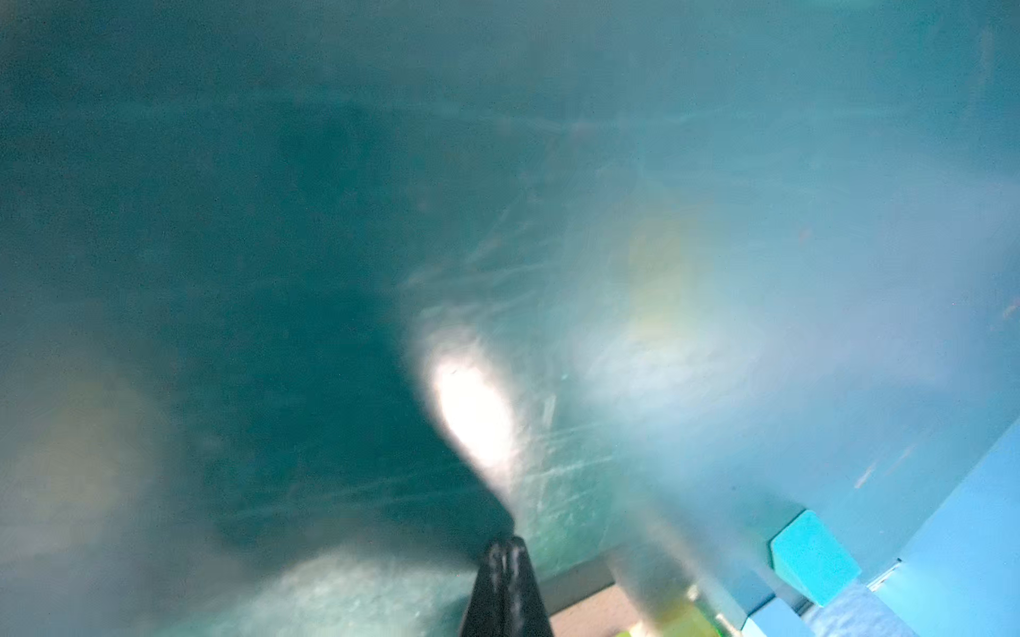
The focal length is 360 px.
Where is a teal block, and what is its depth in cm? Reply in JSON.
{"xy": [813, 562], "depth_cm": 20.0}
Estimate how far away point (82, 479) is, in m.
0.049
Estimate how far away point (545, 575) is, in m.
0.113
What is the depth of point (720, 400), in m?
0.108
